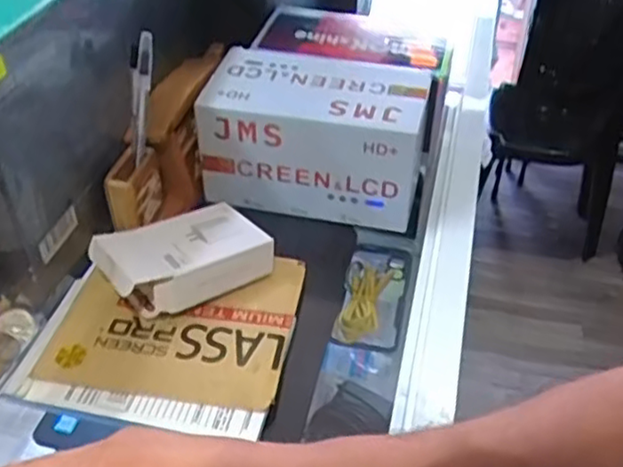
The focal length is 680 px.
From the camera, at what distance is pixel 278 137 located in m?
0.518

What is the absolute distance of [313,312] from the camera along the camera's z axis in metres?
0.622

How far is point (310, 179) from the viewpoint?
53.7 centimetres

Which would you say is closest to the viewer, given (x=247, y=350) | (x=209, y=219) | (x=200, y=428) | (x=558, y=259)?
(x=200, y=428)

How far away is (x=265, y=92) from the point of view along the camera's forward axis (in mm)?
527

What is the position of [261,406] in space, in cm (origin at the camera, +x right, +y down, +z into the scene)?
(-3.0, 10.6, 41.7)

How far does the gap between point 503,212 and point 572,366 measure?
0.618 m

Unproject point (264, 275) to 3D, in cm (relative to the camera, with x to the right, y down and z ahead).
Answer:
(-3.4, 3.0, 49.6)

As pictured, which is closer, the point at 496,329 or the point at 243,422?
the point at 243,422

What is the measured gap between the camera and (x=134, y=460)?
23.6 centimetres

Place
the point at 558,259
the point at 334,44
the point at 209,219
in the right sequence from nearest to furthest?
1. the point at 209,219
2. the point at 334,44
3. the point at 558,259

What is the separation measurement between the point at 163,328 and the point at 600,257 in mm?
1889

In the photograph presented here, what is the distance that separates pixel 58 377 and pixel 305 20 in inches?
14.68

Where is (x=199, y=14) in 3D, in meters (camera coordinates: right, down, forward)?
(-0.102, -0.199, 0.616)

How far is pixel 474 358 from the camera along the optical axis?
176.3cm

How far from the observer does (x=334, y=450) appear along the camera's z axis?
26.3 centimetres

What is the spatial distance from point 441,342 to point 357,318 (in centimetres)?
30.5

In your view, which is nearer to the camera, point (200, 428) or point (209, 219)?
point (200, 428)

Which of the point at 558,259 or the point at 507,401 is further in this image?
the point at 558,259

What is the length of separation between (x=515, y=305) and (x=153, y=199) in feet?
5.312

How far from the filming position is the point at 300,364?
63.6 centimetres

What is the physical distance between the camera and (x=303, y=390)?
0.647m

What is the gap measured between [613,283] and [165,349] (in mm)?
1850
